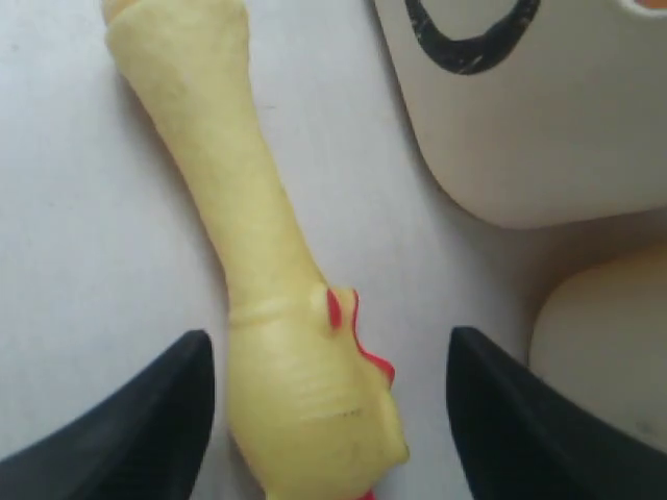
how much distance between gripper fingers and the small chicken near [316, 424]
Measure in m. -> ~0.017 m
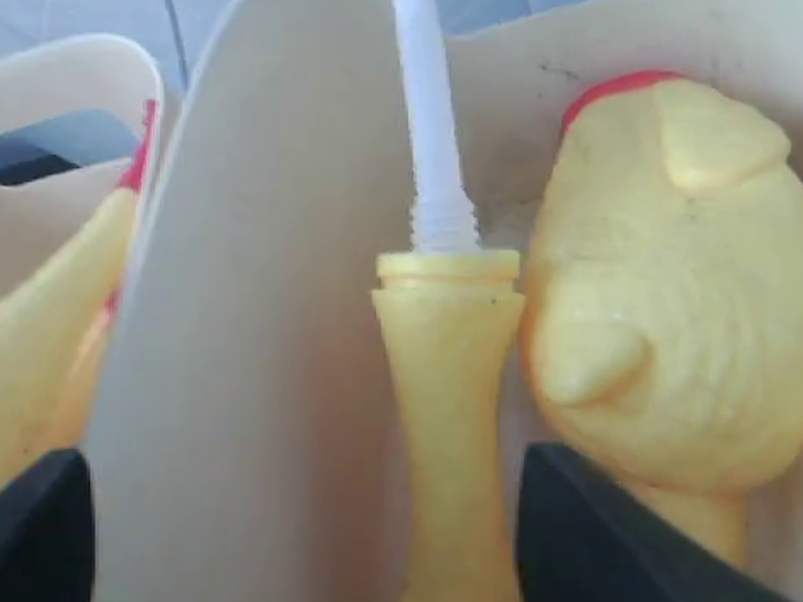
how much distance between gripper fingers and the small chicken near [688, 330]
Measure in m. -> ~0.119 m
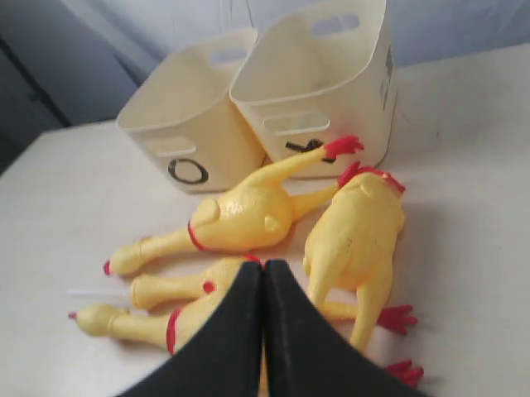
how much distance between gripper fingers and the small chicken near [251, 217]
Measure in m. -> ~0.317 m
